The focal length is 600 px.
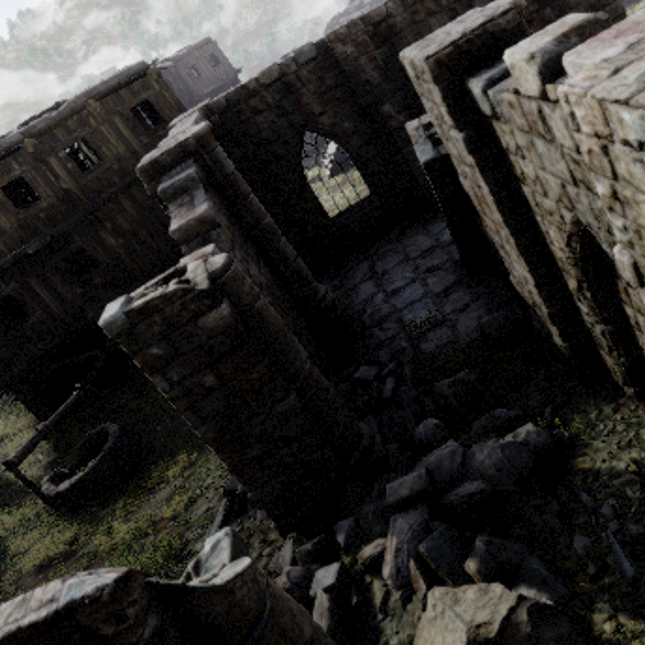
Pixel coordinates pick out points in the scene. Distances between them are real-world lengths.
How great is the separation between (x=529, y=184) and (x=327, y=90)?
1104 cm

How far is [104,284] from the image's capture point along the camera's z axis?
20.7 meters

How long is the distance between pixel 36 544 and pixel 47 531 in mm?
383

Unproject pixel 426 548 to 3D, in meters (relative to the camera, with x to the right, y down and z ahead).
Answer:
(1.24, 2.48, 7.30)

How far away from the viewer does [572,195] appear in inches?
222

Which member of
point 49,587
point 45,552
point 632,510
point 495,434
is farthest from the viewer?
point 45,552

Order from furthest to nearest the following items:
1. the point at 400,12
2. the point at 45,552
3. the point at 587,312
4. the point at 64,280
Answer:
the point at 64,280
the point at 400,12
the point at 45,552
the point at 587,312

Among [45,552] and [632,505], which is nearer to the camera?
[632,505]

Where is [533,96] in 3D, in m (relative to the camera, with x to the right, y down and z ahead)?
(1.92, -2.05, 5.00)

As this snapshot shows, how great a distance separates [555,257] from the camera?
7.68m

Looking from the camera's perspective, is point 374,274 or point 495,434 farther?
point 374,274

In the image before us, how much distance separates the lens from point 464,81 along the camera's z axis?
22.0 ft

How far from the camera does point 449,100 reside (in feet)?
22.6

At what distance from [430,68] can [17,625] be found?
6.16m

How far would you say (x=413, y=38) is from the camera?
1588 centimetres

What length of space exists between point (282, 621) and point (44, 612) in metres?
1.58

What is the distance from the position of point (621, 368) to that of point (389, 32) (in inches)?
472

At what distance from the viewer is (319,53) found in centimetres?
1589

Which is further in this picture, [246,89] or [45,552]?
[246,89]

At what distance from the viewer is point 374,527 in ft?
27.1

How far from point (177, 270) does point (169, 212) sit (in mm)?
4371

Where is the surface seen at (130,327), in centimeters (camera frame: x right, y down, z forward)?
(-229, -3, 784)

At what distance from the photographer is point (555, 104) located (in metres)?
4.68
